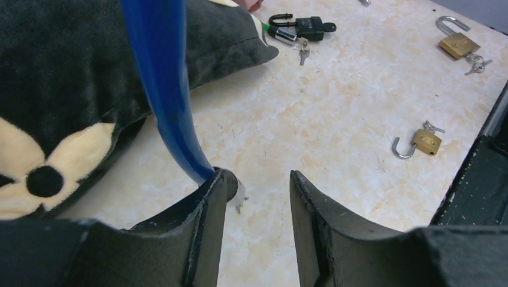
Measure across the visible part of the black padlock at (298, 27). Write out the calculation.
Actual span ≈ 12.8 cm
Opposite edges: (270, 24), (334, 31)
Span in the image = √((334 − 270)² + (31 − 24)²) = 64 px
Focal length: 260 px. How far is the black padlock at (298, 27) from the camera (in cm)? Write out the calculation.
Depth = focal length × actual span ÷ span in the image = 260 × 12.8 ÷ 64 = 52.0 cm
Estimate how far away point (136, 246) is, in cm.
4.4
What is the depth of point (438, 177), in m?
0.38
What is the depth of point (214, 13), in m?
0.33
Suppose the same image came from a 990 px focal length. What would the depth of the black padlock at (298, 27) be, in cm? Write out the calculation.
Depth = focal length × actual span ÷ span in the image = 990 × 12.8 ÷ 64 = 198.0 cm
